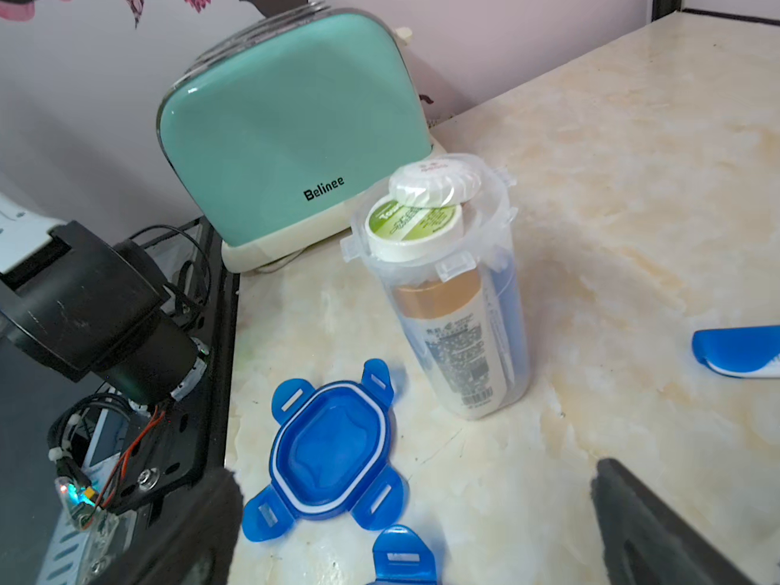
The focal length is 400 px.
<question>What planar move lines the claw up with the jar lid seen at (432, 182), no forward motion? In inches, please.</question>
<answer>0.2 in to the right; 1.4 in up</answer>
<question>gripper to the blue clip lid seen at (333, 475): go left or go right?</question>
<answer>left</answer>
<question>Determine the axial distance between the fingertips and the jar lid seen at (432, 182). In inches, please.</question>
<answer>4.6 in</answer>
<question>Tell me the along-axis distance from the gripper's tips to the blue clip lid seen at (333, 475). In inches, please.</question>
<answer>4.4 in</answer>
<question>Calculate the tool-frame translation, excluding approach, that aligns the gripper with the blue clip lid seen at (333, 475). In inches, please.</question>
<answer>2.2 in to the left; 5.7 in down</answer>
